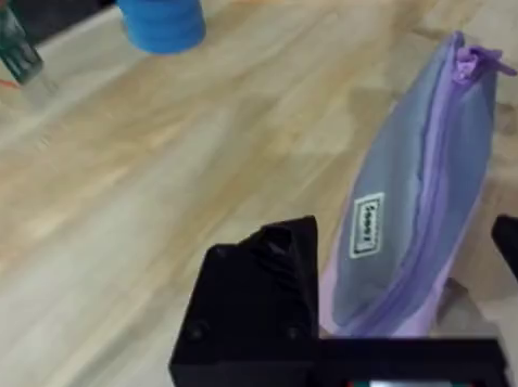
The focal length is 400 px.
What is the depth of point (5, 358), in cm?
22.9
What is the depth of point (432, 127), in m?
0.206
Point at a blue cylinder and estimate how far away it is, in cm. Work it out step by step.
Location: (165, 23)
Opposite edges: (126, 27), (204, 27)
Span in pixels = 204 - 126 = 78 px
Actual span ≈ 7.1 cm
Depth = focal length · actual span / span in pixels = 400 · 7.1 / 78 = 36.4 cm
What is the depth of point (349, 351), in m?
0.094
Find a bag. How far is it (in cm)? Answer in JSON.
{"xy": [417, 188], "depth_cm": 20.3}
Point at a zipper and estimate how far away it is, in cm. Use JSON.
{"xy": [475, 60], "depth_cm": 23.4}
